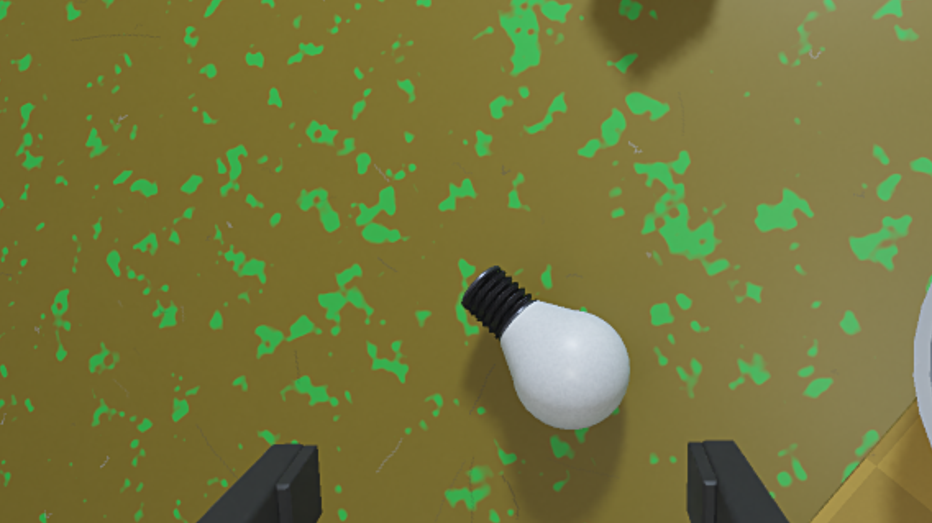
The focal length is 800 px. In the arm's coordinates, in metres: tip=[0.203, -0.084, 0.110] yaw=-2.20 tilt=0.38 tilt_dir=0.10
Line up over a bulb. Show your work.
Bulb: pixel (552, 353)
Where the gripper would land: (593, 424)
Offset right in the image ≈ -0.003 m
Offset up in the image ≈ 0.019 m
Image right, in the arm's axes = (cos(yaw), sin(yaw)) = (cos(-2.20), sin(-2.20)) = (-0.589, -0.808)
Image up, in the arm's axes = (-sin(yaw), cos(yaw)) = (0.808, -0.589)
Move = offset right × image right + offset up × image up = -0.003 × (-0.589, -0.808) + 0.019 × (0.808, -0.589) = (0.017, -0.009) m
Goal = tip + move = (0.203, -0.084) + (0.017, -0.009) = (0.220, -0.093) m
Length of the move = √(0.017² + (-0.009)²) = 0.019 m
Lined up already (within 0.02 m)? 0.019 < 0.02, so yes
